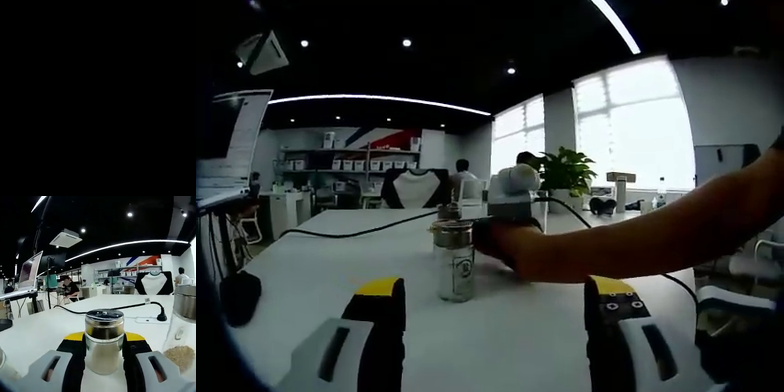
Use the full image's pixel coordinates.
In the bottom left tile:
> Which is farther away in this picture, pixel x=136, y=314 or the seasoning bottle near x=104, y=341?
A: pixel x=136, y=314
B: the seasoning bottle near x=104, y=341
A
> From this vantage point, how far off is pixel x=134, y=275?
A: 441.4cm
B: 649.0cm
A
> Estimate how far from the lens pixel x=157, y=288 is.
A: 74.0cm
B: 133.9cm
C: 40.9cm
A
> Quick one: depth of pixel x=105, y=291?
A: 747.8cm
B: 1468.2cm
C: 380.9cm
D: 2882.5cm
C
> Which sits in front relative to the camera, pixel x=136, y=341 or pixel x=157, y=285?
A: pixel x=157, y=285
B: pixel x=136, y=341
B
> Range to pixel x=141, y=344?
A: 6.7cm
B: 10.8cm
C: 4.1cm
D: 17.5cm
A
